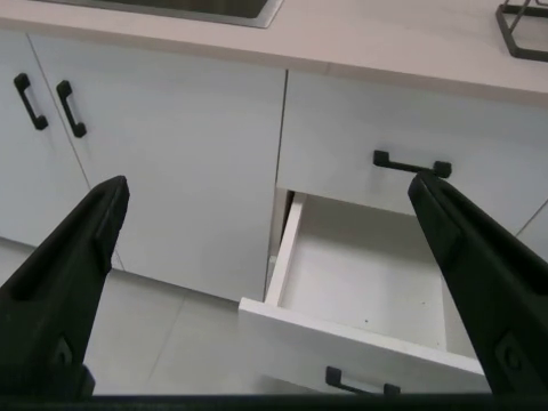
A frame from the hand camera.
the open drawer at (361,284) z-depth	28.2 in
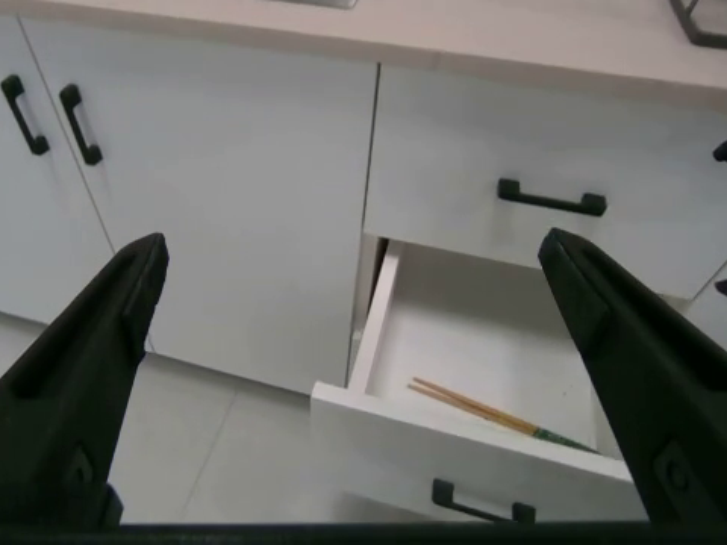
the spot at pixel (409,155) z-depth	20.4 in
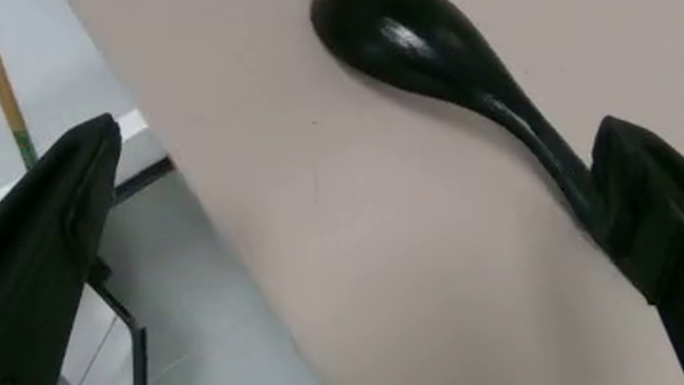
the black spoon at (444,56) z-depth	8.0 in
